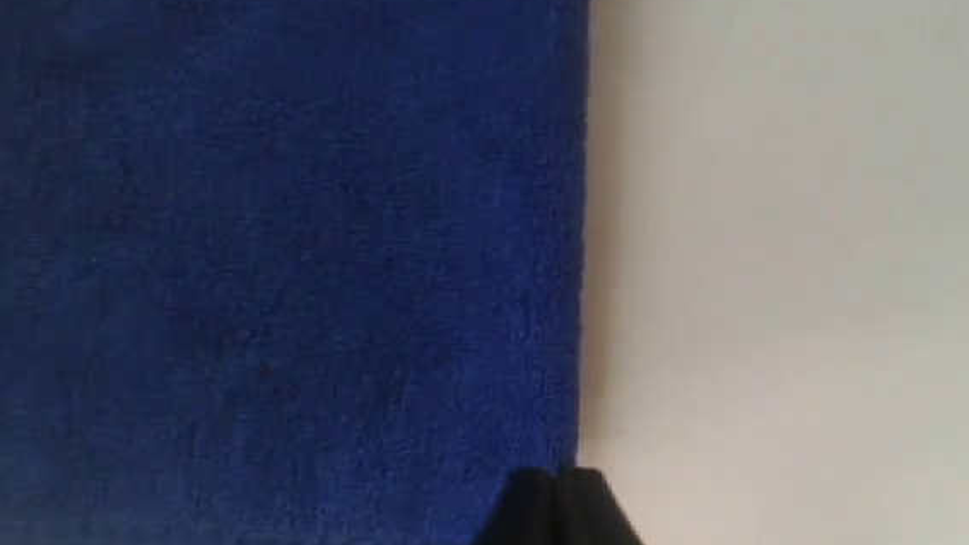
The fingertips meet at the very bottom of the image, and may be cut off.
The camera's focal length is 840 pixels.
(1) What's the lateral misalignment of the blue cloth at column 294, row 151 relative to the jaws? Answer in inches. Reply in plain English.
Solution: From here, 1.9 inches to the left.
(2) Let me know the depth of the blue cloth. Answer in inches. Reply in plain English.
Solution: Maybe 6.3 inches.
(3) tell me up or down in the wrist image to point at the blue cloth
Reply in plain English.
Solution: That's a move up.
